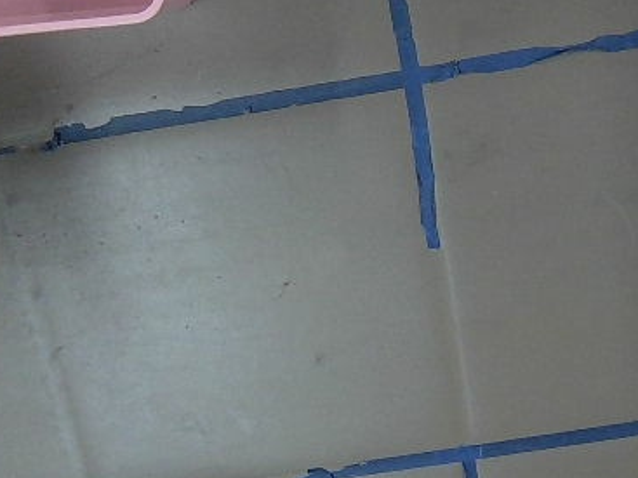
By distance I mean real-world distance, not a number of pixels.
| spatial distance the point at [536, 332] to the point at [252, 390] | 18 cm |
| distance from the point at [623, 42] to the point at [258, 167] | 22 cm |
| the point at [374, 346] distance from lens | 50 cm |
| distance the point at [374, 346] to the point at [132, 79] | 21 cm |
| depth at the point at [225, 367] | 51 cm |
| camera depth of the point at [132, 79] | 47 cm |
| range to the point at [536, 332] | 49 cm |
